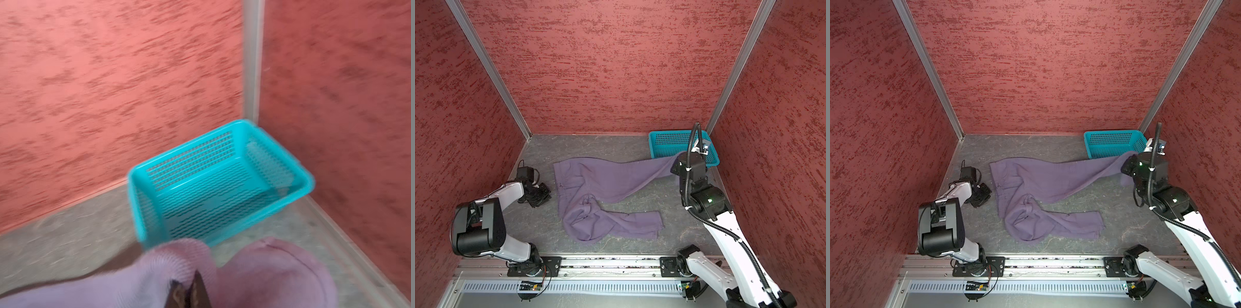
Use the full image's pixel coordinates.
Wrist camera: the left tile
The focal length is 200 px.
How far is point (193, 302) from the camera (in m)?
0.074
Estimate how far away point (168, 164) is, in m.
0.530
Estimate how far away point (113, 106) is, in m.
0.501
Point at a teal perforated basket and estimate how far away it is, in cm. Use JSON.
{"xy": [189, 157], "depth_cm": 54.0}
